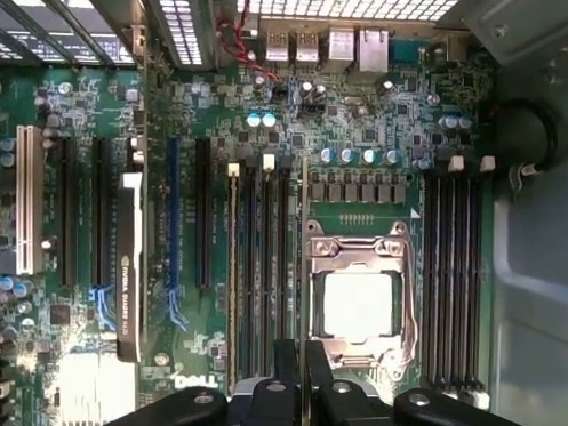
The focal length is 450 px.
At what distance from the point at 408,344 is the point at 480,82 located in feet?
0.576

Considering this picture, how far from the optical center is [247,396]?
0.362 feet

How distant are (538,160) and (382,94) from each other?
97 mm

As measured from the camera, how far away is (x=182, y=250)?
0.902 ft

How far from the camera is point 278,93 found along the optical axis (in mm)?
265

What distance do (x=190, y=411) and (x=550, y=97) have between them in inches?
9.74

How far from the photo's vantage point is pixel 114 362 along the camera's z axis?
263 mm

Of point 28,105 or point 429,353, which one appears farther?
point 429,353

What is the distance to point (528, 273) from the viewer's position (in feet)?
0.879

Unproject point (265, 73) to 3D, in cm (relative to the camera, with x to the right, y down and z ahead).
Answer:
(-1.1, -7.9, 25.7)

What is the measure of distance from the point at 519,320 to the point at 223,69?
9.28 inches

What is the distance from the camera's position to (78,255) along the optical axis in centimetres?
26.8

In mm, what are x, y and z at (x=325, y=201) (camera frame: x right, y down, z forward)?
(25, -7, 284)

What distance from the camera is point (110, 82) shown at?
0.884 feet

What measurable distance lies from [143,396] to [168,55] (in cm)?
20.5

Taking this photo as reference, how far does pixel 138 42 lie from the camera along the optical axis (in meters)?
0.207

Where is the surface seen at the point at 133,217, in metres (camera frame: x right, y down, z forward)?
(-0.069, 0.002, 0.204)

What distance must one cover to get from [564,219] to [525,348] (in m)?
0.081

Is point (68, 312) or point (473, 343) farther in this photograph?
point (473, 343)

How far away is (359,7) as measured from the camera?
0.231m

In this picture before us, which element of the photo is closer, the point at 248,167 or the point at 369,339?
the point at 248,167
